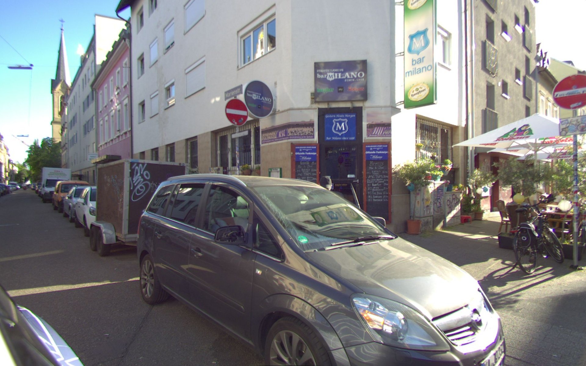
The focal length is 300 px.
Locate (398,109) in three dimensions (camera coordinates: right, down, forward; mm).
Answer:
(2890, -1862, 8008)

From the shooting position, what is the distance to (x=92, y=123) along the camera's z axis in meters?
33.0

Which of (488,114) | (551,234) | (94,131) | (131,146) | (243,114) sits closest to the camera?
(551,234)

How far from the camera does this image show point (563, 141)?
8920 millimetres

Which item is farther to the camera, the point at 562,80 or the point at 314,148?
the point at 314,148

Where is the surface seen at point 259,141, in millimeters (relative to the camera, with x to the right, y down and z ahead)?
(-861, -1198, 9178)

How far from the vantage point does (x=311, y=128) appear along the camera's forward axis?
8.02 meters

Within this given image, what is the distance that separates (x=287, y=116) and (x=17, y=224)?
1298 centimetres

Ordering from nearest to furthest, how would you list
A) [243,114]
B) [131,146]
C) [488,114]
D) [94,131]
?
[243,114]
[488,114]
[131,146]
[94,131]

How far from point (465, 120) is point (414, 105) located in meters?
4.57

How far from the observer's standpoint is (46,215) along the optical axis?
1690cm

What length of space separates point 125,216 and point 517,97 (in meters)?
19.0

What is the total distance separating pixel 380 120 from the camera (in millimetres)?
7869

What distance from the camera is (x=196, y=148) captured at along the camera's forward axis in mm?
13752

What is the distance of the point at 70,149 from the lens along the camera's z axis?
48.4m

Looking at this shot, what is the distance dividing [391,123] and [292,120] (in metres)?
2.55

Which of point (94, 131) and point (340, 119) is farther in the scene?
point (94, 131)

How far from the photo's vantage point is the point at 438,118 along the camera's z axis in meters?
9.72

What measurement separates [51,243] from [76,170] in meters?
42.7

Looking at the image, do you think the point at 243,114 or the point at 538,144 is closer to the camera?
the point at 243,114

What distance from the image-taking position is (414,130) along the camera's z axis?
342 inches

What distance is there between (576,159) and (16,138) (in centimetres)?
6047

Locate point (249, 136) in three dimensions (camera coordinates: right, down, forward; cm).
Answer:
(-195, -221, 1518)
